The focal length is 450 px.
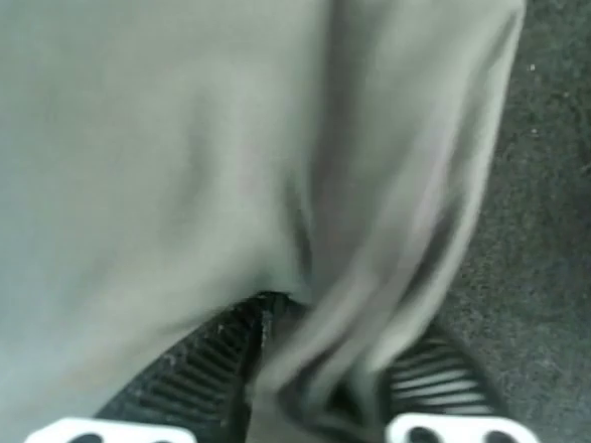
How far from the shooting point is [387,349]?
0.328ft

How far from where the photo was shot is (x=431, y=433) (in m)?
0.077

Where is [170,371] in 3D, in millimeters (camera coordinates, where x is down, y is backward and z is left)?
(31, -96, 26)

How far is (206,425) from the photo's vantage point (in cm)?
8.3

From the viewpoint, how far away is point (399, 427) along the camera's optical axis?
0.078m

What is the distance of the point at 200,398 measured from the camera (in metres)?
0.090

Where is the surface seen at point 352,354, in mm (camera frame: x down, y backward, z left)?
(30, -102, -13)

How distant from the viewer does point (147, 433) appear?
76mm

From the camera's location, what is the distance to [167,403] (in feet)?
0.288

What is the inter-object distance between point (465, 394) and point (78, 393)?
107mm

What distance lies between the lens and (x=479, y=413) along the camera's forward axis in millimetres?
82

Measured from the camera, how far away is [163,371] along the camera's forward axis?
0.314ft

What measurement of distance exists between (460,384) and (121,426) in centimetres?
6.4

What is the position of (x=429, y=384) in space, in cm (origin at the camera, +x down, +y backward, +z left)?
(3.3, -9.1, -2.7)
